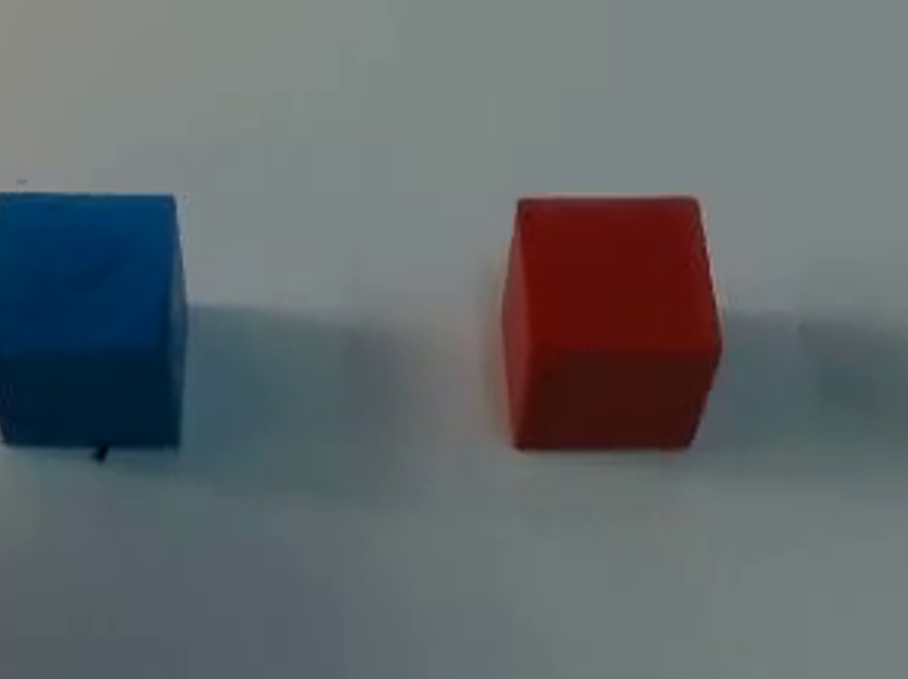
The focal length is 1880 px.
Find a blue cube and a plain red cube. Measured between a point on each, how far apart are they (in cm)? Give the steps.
Blue cube: at (82, 327), depth: about 48.3 cm
Plain red cube: at (612, 311), depth: about 48.9 cm
Difference in the image plane: about 13.7 cm
Depth difference = 48.9 - 48.3 = 0.6 cm
Distance = sqrt(difference in the image plane^2 + depth difference^2) = sqrt(13.7^2 + 0.6^2) = 13.7 cm
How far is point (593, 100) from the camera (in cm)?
58.9
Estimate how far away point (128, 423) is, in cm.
51.1
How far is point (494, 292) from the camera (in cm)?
55.1
